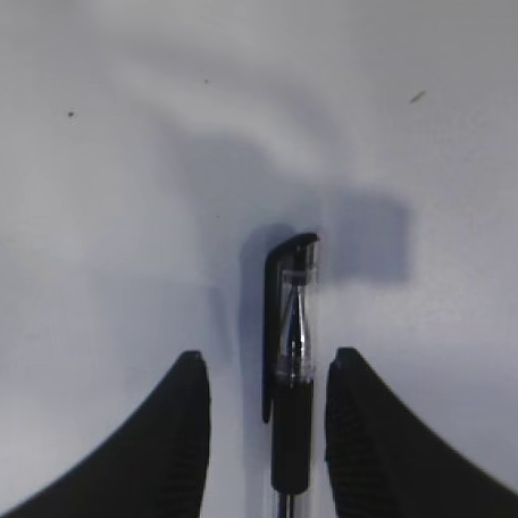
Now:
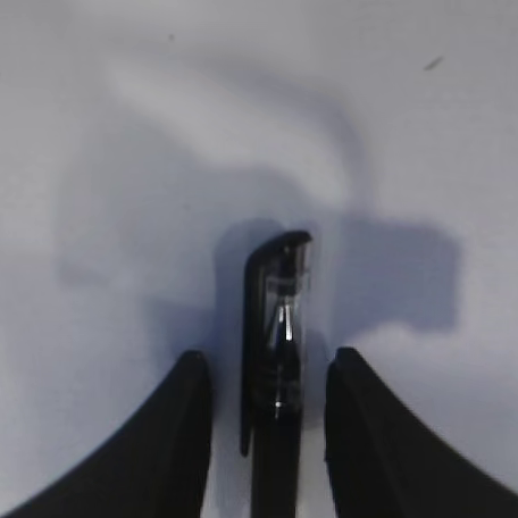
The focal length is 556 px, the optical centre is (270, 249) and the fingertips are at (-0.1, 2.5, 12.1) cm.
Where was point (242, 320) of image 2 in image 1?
[263, 307]
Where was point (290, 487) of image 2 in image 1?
[304, 449]
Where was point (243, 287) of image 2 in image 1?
[264, 280]
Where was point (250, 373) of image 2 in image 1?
[269, 350]
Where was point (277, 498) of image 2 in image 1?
[294, 456]
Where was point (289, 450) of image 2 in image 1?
[302, 416]
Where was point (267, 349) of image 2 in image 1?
[283, 330]
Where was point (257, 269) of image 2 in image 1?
[275, 264]
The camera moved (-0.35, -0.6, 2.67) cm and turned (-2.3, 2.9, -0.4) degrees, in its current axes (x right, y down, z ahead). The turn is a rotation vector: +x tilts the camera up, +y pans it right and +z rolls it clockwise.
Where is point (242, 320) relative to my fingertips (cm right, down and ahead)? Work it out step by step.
Same point in image 1: (263, 307)
Lens distortion: small
Without the rotation = (263, 307) rotated by (2.3, -2.9, 0.4) degrees = (235, 284)
Shift in y = 284 - 320 = -36 px
Pixels from centre = 284 - 249 = 35 px
Depth = (focal length * move down - pixels from centre * move ahead) / shift = (556 * (-0.6) - 35 * 2.67) / (-36) = (-333.6 - 93.45) / (-36) = -427.05 / (-36) = 11.9 cm
Right of the camera = (x - centre x) * depth / focal length = (242 - 270) * 11.9 / 556 = -0.6 cm
Down from the camera = (y - centre y) * depth / focal length = (320 - 249) * 11.9 / 556 = 1.5 cm
From the fingertips = (right, down, depth) - fingertips = (-0.6, 1.5, 11.9) - (-0.1, 2.5, 12.1) = (-0.5, -1.0, -0.2) cm
Between the fingers? maybe
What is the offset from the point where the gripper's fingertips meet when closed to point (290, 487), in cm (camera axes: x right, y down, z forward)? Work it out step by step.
Same point in image 1: (304, 449)
Lens distortion: small
Without the rotation = (304, 449) rotated by (2.3, -2.9, 0.4) degrees = (274, 424)
Shift in y = 424 - 487 = -63 px
Pixels from centre = 424 - 249 = 175 px
Depth = (focal length * move down - pixels from centre * move ahead) / shift = (556 * (-0.6) - 175 * 2.67) / (-63) = (-333.6 - 467.25) / (-63) = -800.85 / (-63) = 12.7 cm
Right of the camera = (x - centre x) * depth / focal length = (290 - 270) * 12.7 / 556 = 0.5 cm
Down from the camera = (y - centre y) * depth / focal length = (487 - 249) * 12.7 / 556 = 5.4 cm
From the fingertips = (right, down, depth) - fingertips = (0.5, 5.4, 12.7) - (-0.1, 2.5, 12.1) = (0.6, 2.9, 0.6) cm
Between the fingers? no
